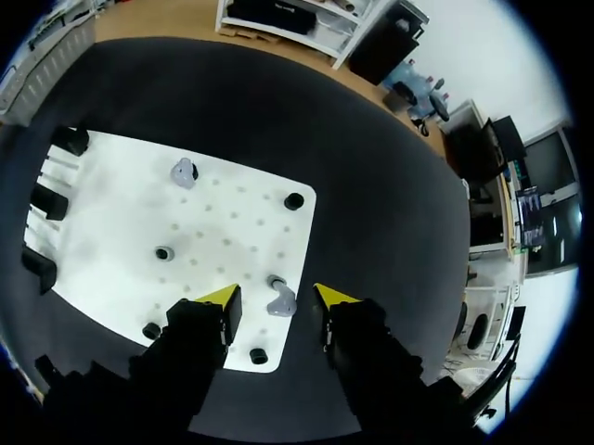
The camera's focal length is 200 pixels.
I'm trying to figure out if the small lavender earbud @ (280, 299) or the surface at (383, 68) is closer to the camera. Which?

The small lavender earbud @ (280, 299).

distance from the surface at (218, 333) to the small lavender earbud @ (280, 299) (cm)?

About 5 centimetres.

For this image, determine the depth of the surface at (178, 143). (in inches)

About 6 inches.

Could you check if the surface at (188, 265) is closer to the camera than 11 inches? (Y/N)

Y.

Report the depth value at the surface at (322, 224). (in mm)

About 165 millimetres.

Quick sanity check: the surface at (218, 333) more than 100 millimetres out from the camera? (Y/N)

N.

